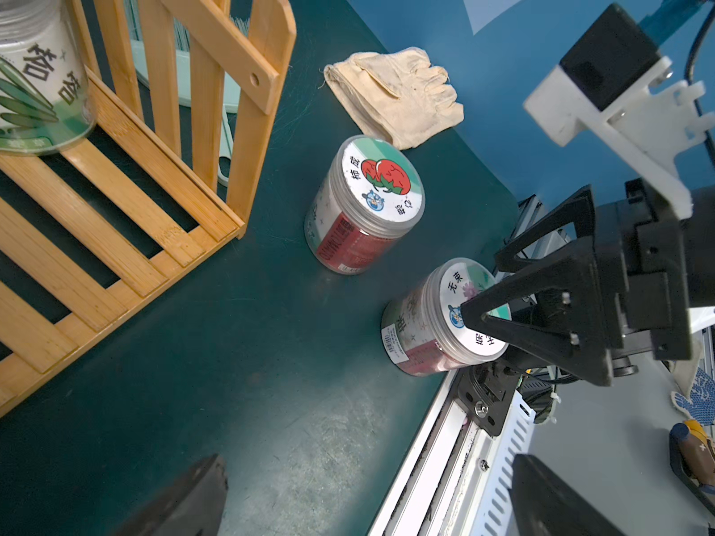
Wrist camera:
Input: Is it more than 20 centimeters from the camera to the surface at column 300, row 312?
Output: yes
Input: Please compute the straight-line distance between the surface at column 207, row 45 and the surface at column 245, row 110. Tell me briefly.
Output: roughly 3 centimeters
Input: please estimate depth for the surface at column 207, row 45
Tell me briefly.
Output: It's roughly 15 centimeters from the lens.
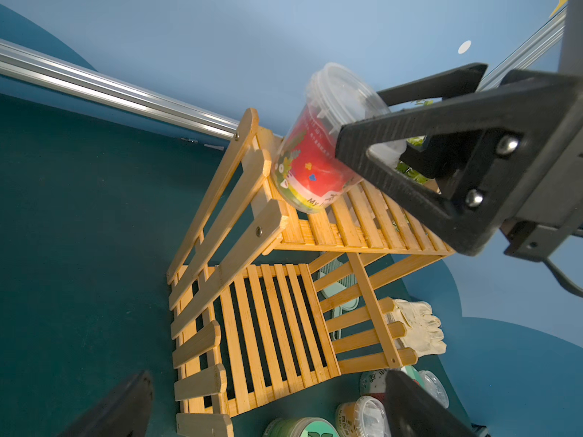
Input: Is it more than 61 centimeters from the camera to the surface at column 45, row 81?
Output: no
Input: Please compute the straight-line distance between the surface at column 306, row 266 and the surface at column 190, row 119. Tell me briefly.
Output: roughly 35 centimeters
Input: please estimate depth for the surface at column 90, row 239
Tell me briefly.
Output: It's roughly 32 centimeters from the lens.
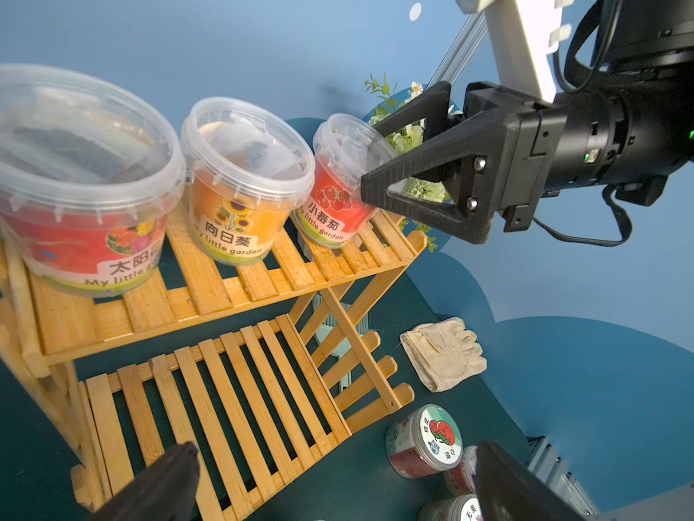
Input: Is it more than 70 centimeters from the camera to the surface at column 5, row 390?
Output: no
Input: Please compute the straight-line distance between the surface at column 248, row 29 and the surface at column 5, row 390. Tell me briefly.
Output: roughly 50 centimeters
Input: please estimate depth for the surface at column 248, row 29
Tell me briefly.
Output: It's roughly 42 centimeters from the lens.
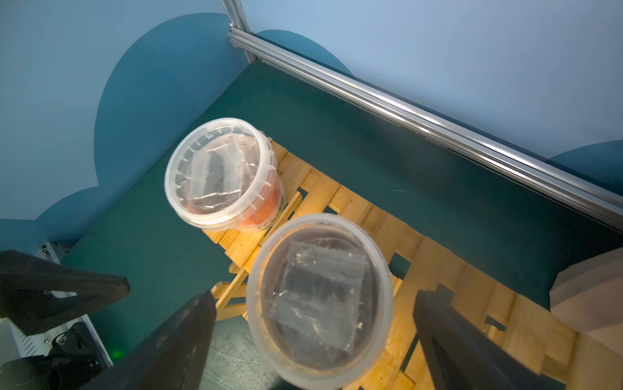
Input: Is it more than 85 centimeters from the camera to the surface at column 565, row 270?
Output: no
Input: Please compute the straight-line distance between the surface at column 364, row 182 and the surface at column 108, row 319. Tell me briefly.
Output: roughly 60 centimeters
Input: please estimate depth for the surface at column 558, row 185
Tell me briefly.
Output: It's roughly 36 centimeters from the lens.
